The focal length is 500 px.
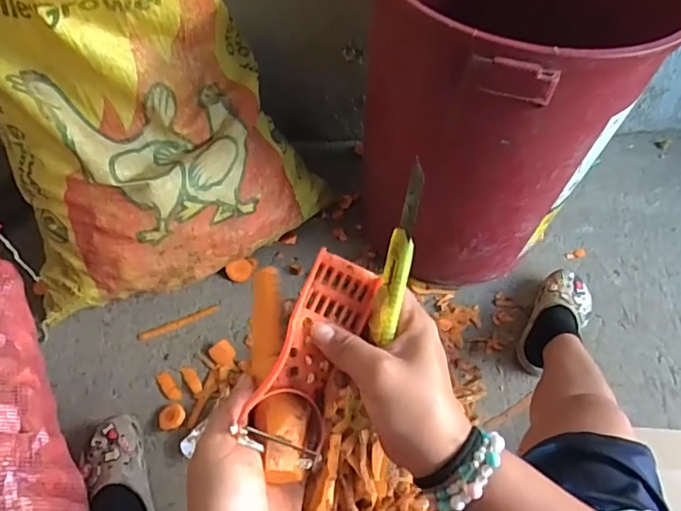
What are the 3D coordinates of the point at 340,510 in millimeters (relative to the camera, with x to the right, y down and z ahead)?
(0, 381, 750)

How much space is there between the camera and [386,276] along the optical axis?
0.306 meters

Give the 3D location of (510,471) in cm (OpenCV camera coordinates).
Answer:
(9.3, 11.8, 27.4)

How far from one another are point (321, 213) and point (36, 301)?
1.876ft

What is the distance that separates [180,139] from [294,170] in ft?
0.804

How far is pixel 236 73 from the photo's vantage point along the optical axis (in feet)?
2.938

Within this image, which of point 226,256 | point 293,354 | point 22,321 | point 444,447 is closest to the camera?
point 444,447

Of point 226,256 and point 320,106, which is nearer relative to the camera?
point 226,256

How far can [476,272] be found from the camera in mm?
951

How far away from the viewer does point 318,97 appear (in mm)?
1125

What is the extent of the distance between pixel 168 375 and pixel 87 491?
0.223m

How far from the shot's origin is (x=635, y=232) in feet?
3.646

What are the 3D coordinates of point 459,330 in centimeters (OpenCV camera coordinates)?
(22.7, 14.3, 95.5)

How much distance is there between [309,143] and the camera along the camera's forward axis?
1.225 m

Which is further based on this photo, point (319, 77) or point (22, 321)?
point (319, 77)

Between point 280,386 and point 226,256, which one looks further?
point 226,256

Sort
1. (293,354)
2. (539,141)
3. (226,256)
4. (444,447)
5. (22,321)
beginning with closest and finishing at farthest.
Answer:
(444,447)
(293,354)
(539,141)
(22,321)
(226,256)

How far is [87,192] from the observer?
0.773 meters

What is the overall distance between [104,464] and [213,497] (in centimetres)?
59.9

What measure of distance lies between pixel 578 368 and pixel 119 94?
2.494ft

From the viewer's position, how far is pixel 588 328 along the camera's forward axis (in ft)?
3.182

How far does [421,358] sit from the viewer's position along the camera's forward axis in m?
0.284

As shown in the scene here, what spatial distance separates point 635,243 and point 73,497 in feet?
3.755
